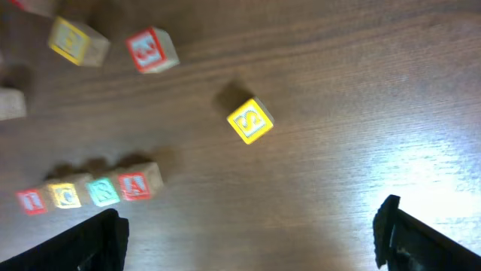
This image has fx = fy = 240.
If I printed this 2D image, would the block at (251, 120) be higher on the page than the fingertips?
Yes.
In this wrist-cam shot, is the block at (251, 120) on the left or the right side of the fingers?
Confirmed: right.
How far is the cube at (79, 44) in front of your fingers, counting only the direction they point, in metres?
Something like 0.165 metres.
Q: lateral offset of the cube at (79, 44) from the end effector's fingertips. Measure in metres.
Maybe 0.148 metres left.
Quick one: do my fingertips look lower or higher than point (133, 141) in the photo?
In the photo, the fingertips appear lower than point (133, 141).
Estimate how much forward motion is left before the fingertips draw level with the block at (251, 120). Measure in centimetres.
Approximately 13.4 centimetres.
